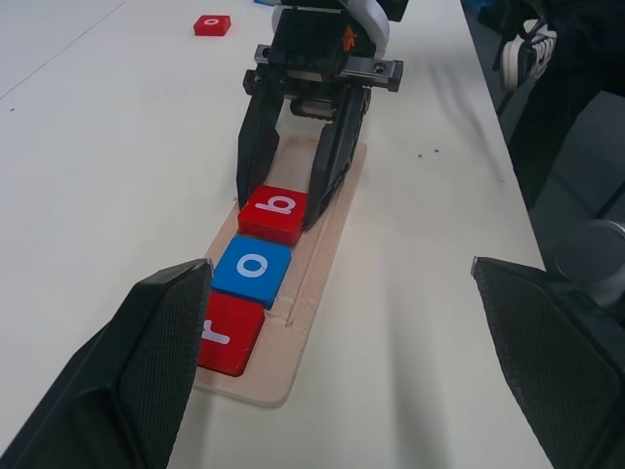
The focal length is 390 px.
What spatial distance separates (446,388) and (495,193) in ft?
0.417

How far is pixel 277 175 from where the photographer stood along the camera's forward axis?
227 mm

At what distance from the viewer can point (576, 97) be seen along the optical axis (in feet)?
2.916

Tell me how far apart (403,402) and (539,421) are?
8.0 cm

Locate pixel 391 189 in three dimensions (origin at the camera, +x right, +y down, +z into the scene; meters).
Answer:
(0.045, -0.026, 0.226)

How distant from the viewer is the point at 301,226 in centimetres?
19.2

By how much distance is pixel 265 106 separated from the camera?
211mm

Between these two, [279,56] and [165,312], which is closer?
[165,312]

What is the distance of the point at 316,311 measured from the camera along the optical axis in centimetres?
17.4

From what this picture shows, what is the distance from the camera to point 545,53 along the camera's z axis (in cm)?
82.9

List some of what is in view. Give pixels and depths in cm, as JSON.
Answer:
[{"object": "wooden tray", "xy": [322, 265], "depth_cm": 18.5}]

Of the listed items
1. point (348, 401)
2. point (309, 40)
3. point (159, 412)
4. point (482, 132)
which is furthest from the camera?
point (482, 132)

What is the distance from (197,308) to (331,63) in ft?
0.492

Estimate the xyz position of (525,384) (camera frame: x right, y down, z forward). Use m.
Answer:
(0.044, 0.031, 0.080)

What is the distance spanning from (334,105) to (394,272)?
10.1cm

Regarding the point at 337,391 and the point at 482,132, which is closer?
the point at 337,391

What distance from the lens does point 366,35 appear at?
21.4 centimetres

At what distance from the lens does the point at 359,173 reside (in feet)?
0.763
